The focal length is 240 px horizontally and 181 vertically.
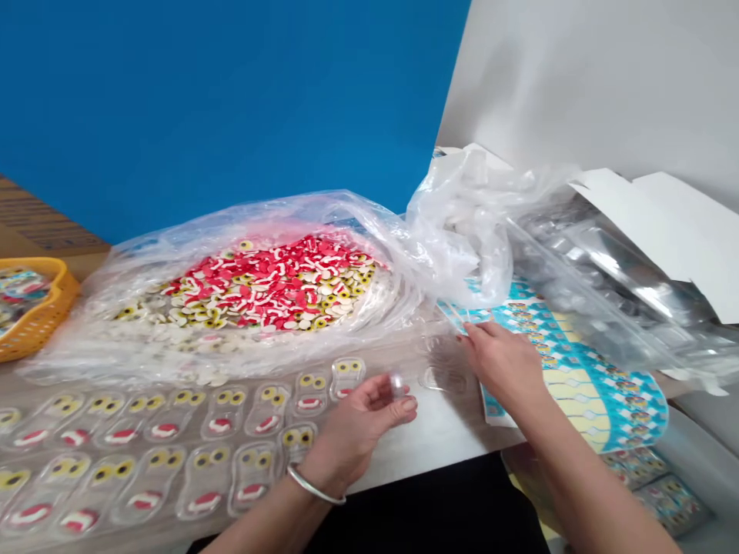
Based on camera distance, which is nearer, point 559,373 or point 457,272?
point 457,272

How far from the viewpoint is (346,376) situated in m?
0.377

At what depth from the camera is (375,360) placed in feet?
1.321

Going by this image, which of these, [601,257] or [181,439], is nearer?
[181,439]

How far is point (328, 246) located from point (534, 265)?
0.423m

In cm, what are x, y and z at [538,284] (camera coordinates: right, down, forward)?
(35.8, 2.2, 48.2)

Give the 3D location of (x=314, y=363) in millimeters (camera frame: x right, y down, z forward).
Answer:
(-84, 178, 378)

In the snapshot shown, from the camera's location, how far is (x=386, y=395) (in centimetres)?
33.1

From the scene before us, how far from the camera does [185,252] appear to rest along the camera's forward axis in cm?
38.7

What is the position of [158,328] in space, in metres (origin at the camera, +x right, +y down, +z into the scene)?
(-0.344, 0.114, 0.419)

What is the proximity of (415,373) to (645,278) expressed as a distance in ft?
1.516

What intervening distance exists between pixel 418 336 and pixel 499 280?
0.230m

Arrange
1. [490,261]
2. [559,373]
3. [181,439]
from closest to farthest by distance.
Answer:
1. [181,439]
2. [559,373]
3. [490,261]

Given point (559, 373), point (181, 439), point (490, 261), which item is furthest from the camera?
point (490, 261)

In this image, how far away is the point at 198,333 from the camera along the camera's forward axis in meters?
0.429

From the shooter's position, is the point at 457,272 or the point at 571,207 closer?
the point at 457,272

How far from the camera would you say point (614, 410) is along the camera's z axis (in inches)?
13.47

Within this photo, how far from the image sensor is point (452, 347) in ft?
1.337

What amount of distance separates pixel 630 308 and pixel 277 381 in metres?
0.623

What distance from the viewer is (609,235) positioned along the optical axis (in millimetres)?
415

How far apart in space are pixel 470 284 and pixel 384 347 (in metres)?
0.259

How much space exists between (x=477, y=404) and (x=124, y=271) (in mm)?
648

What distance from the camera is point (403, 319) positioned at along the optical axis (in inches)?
14.98
